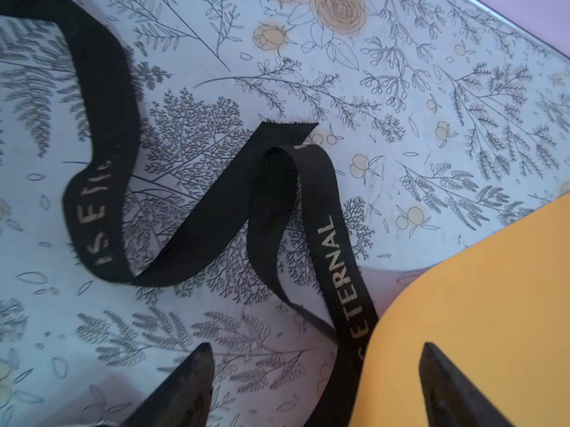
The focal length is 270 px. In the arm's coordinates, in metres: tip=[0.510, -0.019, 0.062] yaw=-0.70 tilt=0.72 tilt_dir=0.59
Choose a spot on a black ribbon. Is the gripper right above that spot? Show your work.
Black ribbon: at (332, 251)
Spot straight below the gripper: (294, 328)
Offset right in the image ≈ 0.020 m
Offset up in the image ≈ 0.037 m
Image right, in the arm's axes = (cos(yaw), sin(yaw)) = (cos(-0.70), sin(-0.70)) = (0.765, -0.644)
Image up, in the arm's axes = (-sin(yaw), cos(yaw)) = (0.644, 0.765)
Move = offset right * image right + offset up * image up = 0.020 * (0.765, -0.644) + 0.037 * (0.644, 0.765) = (0.039, 0.015) m
New position = tip + move = (0.510, -0.019) + (0.039, 0.015) = (0.549, -0.004) m
Length of the move = sqrt(0.039^2 + 0.015^2) = 0.042 m
Lined up (within 0.02 m)? 0.042 >= 0.02, so no
